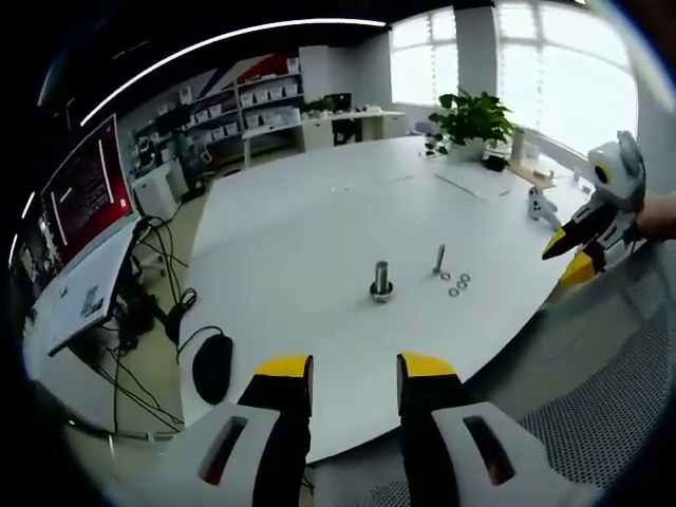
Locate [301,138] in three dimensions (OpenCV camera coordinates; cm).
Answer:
(-66.6, -158.9, 265.8)

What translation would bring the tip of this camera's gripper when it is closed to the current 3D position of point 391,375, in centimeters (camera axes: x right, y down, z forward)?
(5.4, 10.0, 13.0)

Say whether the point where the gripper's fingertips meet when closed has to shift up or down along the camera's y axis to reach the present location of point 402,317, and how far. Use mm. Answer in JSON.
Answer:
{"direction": "down", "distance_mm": 39}

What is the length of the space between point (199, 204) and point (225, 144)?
198.3 centimetres

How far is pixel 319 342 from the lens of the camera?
0.978 feet

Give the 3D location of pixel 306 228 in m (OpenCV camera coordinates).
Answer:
(-0.104, -0.067, 0.516)

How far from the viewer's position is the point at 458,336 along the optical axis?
0.28 metres

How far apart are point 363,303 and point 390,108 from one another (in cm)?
418.5

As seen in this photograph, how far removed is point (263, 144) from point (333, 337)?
16.156 feet

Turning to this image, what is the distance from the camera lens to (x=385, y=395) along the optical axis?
0.770ft

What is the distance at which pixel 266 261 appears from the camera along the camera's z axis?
43.9 cm

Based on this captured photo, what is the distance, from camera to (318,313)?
33.7cm

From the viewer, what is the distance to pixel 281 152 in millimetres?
3932

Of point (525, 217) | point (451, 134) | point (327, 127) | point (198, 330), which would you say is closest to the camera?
point (198, 330)

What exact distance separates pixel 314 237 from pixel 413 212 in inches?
9.90

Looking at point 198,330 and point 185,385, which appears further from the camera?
point 198,330

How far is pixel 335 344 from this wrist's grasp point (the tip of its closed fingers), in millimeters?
185

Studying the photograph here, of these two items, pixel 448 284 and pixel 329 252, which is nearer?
pixel 448 284

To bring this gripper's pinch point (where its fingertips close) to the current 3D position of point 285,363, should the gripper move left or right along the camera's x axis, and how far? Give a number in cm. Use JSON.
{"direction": "left", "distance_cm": 2.7}

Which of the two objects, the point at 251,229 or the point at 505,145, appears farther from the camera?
the point at 505,145

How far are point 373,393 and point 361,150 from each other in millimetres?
1054

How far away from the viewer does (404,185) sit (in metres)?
0.67

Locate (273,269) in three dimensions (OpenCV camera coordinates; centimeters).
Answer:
(-15.2, 2.5, 41.9)

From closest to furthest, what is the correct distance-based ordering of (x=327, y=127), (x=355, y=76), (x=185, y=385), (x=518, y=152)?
(x=185, y=385) < (x=518, y=152) < (x=327, y=127) < (x=355, y=76)

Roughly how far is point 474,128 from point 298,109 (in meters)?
2.69

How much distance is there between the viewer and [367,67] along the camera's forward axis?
3.29 meters

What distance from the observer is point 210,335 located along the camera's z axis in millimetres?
306
